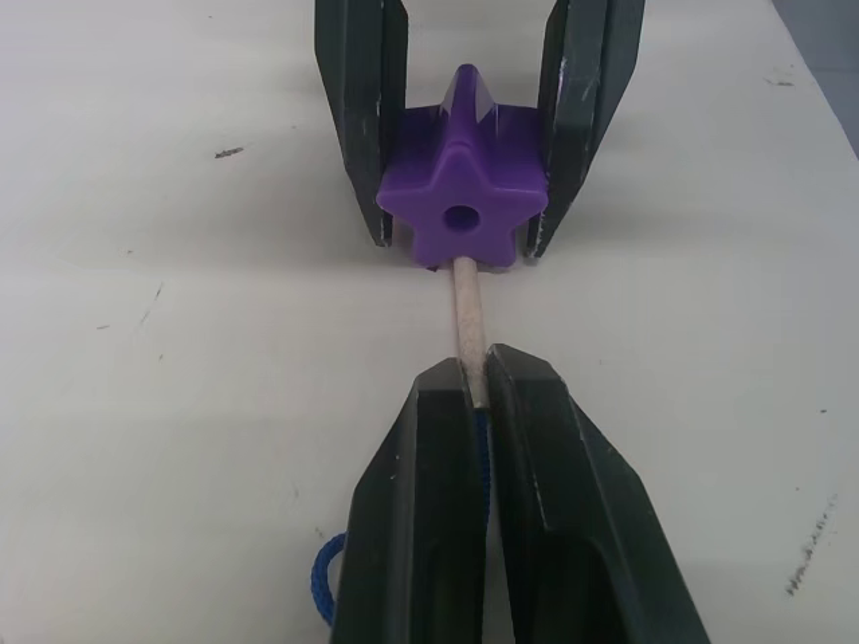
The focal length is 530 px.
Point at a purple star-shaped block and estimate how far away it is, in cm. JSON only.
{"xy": [463, 180], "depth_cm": 9.8}
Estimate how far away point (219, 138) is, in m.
0.15
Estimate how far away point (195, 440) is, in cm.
10.0
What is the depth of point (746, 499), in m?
0.09
